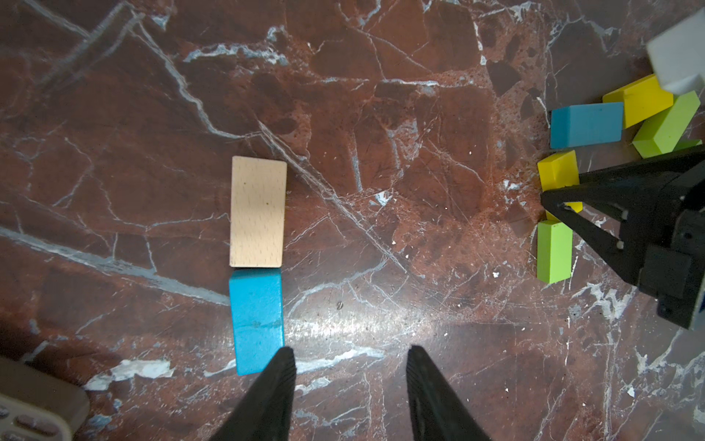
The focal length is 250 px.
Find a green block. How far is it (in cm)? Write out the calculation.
Pixel: (554, 256)
Edge pixels: (554, 282), (555, 221)
Size in the image = sqrt((555 - 554)**2 + (282 - 221)**2) = 61 px
Actual size ~ 5.1 cm
Distance = focal length * actual size / size in the image = 250 * 5.1 / 61 = 20.9 cm
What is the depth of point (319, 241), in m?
0.170
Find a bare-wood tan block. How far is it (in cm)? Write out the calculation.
Pixel: (258, 199)
Edge pixels: (231, 211), (284, 213)
Size in the image = sqrt((284 - 231)**2 + (213 - 211)**2) = 53 px
Actual size ~ 2.9 cm
Distance = focal length * actual size / size in the image = 250 * 2.9 / 53 = 13.7 cm
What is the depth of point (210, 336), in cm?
16.0
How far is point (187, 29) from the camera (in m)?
0.134
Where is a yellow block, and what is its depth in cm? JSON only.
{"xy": [642, 95], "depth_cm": 20.9}
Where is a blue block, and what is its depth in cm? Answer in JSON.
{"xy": [586, 124], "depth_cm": 19.7}
